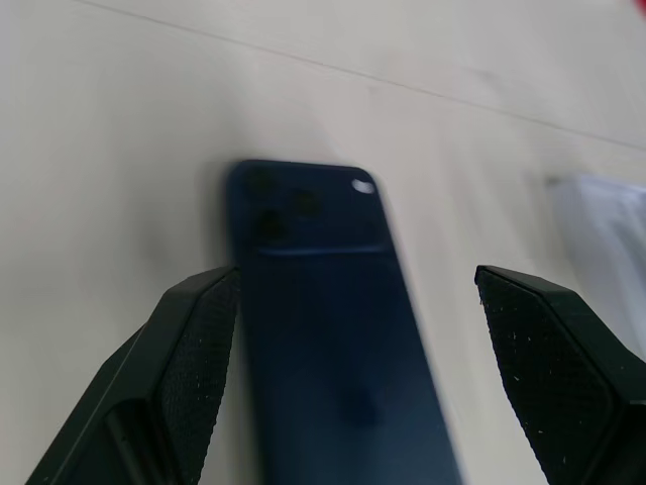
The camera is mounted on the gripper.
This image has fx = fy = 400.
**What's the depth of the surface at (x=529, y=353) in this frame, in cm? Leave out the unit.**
7.6

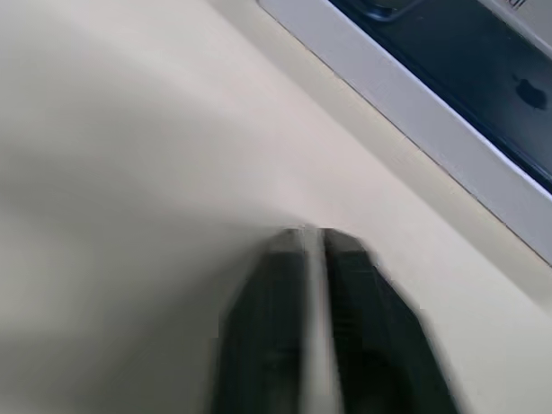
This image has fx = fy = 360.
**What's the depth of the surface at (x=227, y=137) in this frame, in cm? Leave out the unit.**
10.7

